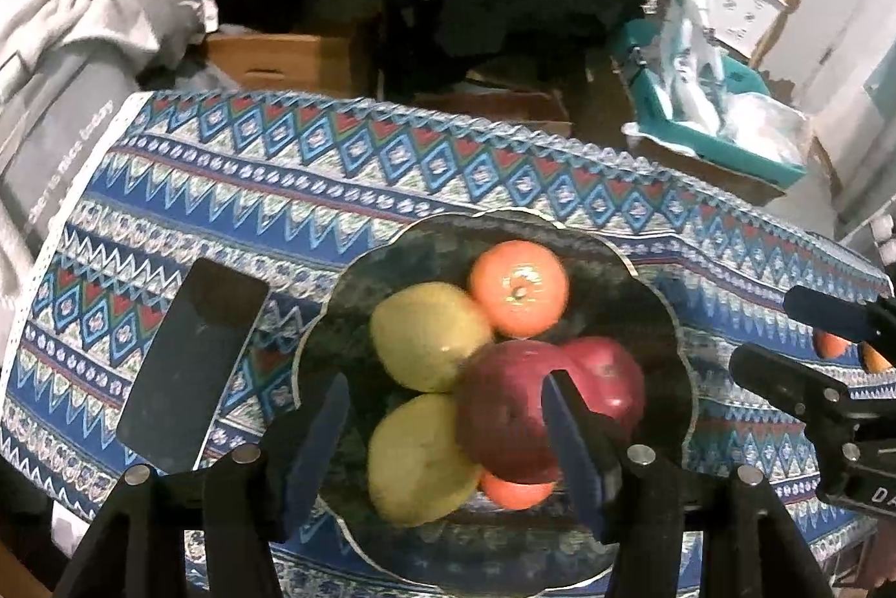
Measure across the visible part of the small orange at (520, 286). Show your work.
Physical size ≈ 6.2 cm
Opposite edges: (493, 247), (550, 327)
Size in pixels = √((550 − 493)² + (327 − 247)²) = 98 px
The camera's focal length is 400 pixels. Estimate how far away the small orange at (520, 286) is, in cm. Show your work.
Depth = focal length × physical size / size in pixels = 400 × 6.2 / 98 = 25.3 cm
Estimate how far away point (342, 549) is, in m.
0.187
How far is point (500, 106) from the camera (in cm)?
69.2
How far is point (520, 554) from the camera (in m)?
0.200
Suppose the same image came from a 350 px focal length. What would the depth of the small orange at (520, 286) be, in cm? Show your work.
Depth = focal length × physical size / size in pixels = 350 × 6.2 / 98 = 22.1 cm
